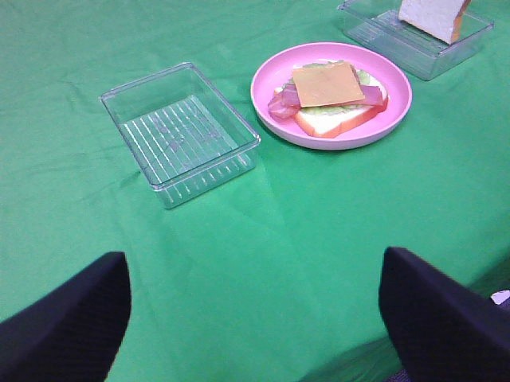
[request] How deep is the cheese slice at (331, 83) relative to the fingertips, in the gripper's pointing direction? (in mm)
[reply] 429
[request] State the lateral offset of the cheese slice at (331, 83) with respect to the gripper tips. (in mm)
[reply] right: 111
